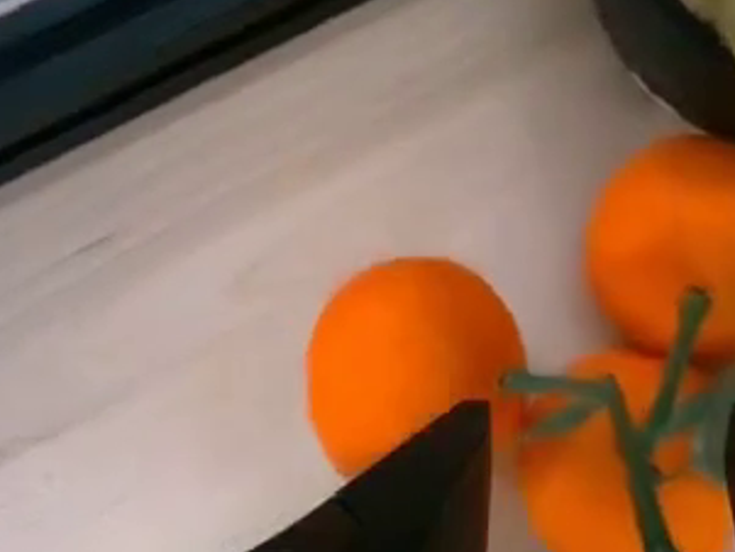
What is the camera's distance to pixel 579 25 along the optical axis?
19.0 cm

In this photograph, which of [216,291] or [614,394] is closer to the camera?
[614,394]

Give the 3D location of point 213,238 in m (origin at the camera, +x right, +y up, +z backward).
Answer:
(-0.033, 0.008, -0.189)

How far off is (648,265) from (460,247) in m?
0.05

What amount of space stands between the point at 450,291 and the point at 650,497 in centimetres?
5.0

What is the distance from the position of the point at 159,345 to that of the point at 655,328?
0.11 meters

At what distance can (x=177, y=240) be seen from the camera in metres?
0.19

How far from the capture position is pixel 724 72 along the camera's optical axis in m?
0.12

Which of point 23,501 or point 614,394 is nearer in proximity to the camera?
point 614,394

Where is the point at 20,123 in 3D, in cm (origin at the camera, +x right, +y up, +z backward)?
(-7.2, 3.2, -19.0)

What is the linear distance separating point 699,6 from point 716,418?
6.6 cm

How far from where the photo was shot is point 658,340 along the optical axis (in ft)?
0.48

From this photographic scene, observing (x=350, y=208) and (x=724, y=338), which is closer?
(x=724, y=338)

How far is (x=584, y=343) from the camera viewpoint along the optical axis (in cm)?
17.5

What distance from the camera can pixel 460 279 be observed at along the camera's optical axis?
144mm

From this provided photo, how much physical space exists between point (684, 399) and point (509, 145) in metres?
0.08

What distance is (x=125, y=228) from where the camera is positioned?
0.19 meters

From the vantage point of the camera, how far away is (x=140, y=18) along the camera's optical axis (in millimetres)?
188

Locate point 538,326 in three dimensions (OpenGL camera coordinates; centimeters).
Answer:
(3.9, -1.1, -17.7)

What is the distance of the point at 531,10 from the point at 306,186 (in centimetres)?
6.9

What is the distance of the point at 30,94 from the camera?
0.19 m
